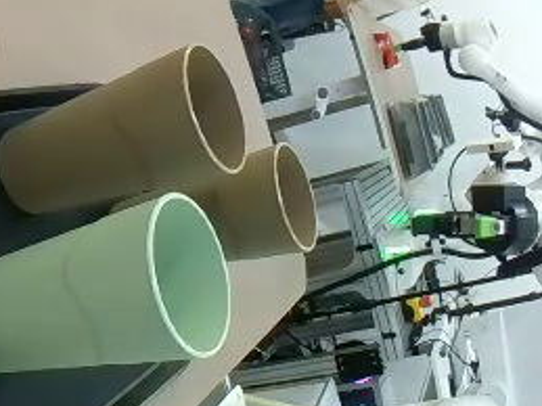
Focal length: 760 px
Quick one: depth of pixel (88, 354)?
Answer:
38.1 cm.
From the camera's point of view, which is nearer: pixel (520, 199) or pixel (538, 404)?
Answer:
Pixel (520, 199).
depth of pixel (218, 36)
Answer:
98.9 cm.
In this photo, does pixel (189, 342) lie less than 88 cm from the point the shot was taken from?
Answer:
Yes.
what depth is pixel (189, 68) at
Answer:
49.2 cm.
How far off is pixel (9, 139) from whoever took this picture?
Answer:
50.0 cm.
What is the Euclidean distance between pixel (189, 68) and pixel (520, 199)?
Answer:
60.7 cm.
